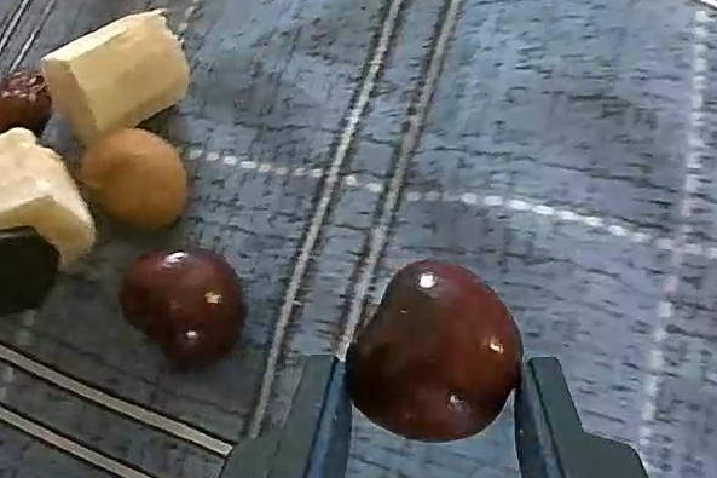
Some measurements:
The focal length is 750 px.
<question>If someone behind the camera can't find the brown round fruit seen at 133,176, should I say check to the left or right of the dark red round fruit seen at 437,352?
A: right
B: left</question>
<answer>B</answer>
<question>Pulled directly away from the camera, would the dark red round fruit seen at 437,352 lead the way ahead of the brown round fruit seen at 133,176?
A: no
B: yes</question>
<answer>A</answer>
<question>Suppose the brown round fruit seen at 133,176 is to be moved into the dark red round fruit seen at 437,352's column of the photo. Is the needed shift toward the right?
A: yes
B: no</question>
<answer>A</answer>
